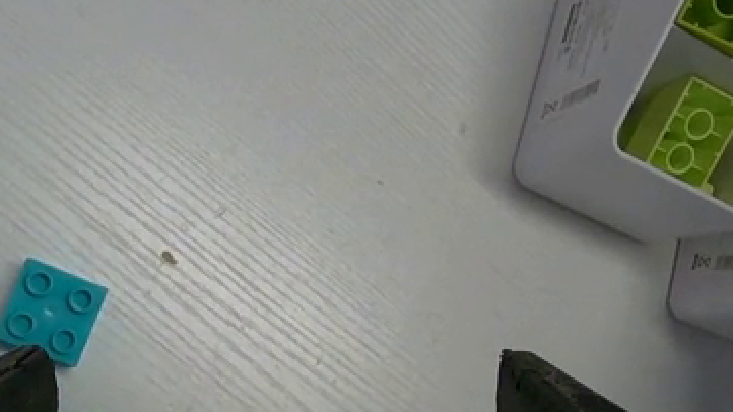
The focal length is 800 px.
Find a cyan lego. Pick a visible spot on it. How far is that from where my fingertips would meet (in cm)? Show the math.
Where the fingertips would meet: at (273, 367), depth ~ 14.9 cm
Cyan lego: at (53, 309), depth ~ 29.0 cm
Ahead = object depth - fingertip depth = 29.0 - 14.9 = 14.1 cm
Right of the fingertips ~ -8.5 cm
Down from the fingertips ~ -0.5 cm
Straight-line distance = sqrt(ahead**2 + right**2 + down**2) = sqrt(14.1**2 + (-8.5)**2 + (-0.5)**2) = 16.5 cm
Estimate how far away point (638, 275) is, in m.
0.405
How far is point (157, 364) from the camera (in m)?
0.320
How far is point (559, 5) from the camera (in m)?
0.399
